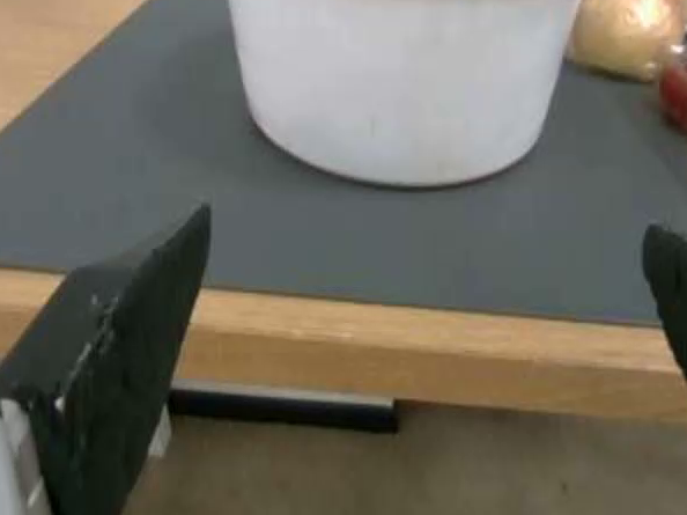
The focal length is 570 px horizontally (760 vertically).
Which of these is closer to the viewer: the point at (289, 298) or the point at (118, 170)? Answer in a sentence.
The point at (289, 298) is in front.
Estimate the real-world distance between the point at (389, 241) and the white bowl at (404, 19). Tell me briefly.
Approximately 7.9cm.
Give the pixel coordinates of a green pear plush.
I don't see any green pear plush in this image.
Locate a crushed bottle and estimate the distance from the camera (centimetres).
This photo doesn't show any crushed bottle.
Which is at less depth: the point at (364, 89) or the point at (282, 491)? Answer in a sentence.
That's the point at (364, 89).
